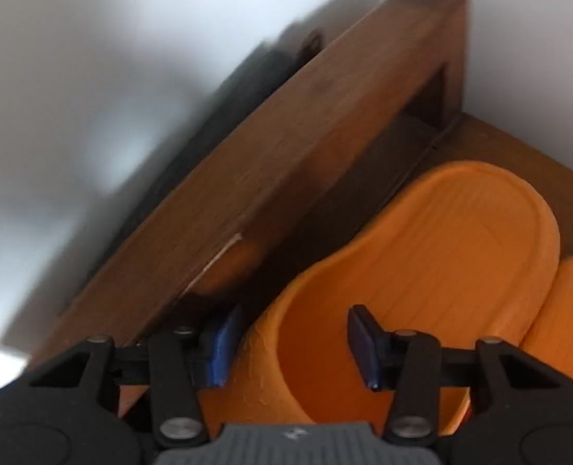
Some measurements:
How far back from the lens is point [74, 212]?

157 millimeters

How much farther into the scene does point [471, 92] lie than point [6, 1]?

125 millimeters

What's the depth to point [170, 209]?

142 millimeters

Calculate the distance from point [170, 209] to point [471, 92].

189 millimeters

